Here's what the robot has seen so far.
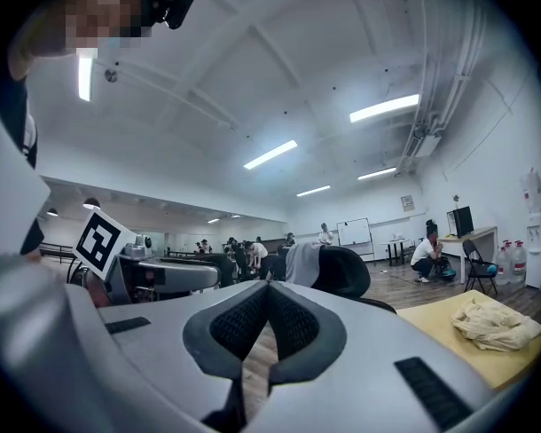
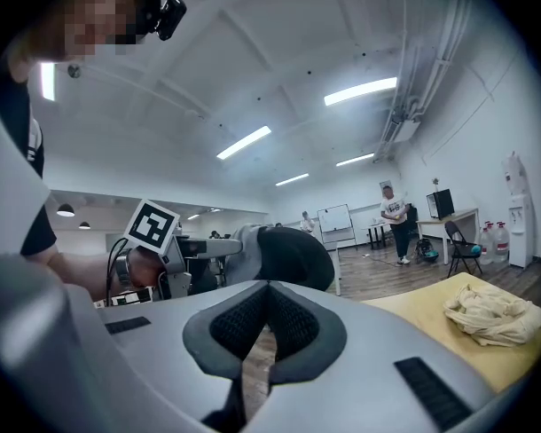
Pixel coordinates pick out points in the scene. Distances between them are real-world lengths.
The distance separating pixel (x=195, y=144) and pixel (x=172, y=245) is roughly 3.91 m.
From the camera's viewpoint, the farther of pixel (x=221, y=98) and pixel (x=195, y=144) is pixel (x=195, y=144).
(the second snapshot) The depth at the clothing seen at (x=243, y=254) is 0.28 m.
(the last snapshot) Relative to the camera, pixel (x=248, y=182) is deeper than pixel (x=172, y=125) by 3.05 m.
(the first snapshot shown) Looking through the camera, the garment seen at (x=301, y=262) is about 0.37 m away.
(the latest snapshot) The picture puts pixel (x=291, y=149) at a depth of 3.86 m.
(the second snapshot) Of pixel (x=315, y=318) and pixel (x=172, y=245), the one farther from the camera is pixel (x=172, y=245).
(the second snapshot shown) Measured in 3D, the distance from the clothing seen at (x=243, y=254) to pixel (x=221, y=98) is 3.17 m.
